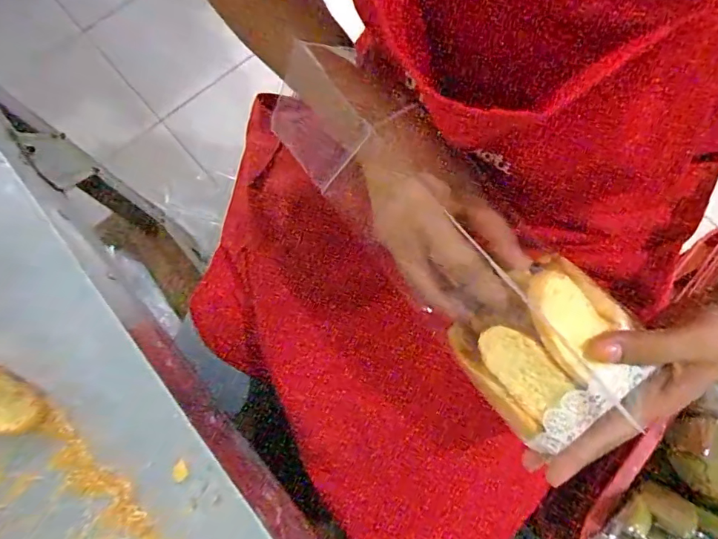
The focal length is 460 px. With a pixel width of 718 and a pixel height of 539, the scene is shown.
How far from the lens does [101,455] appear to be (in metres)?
0.36

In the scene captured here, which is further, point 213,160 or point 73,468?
point 213,160

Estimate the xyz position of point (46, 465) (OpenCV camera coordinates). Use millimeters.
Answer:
(-228, 144, 360)

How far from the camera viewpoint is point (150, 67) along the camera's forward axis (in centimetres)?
132.0

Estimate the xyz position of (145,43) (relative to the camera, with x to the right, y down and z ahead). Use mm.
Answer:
(-588, -628, 1338)

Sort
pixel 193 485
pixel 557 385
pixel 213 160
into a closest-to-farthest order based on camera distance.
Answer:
pixel 557 385, pixel 193 485, pixel 213 160

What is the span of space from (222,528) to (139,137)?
1113 mm

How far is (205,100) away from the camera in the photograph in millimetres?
1327

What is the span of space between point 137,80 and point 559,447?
4.461ft

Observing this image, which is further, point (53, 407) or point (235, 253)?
point (235, 253)

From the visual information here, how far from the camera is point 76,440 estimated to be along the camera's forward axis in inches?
14.29

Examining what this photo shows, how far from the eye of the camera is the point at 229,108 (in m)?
1.32

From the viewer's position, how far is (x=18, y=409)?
1.188 ft

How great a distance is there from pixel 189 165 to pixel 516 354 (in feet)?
3.64

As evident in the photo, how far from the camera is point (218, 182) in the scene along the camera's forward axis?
1.24 metres

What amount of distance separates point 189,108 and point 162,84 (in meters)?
0.10

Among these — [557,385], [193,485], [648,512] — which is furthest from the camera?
[648,512]

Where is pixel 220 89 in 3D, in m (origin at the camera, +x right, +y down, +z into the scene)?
(-0.382, -0.505, 1.335)

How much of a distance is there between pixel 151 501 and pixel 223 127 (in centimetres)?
112.3

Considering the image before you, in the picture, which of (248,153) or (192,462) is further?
(248,153)

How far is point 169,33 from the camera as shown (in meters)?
1.41

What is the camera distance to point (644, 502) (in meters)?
0.40

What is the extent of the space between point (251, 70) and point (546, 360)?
132.2 cm
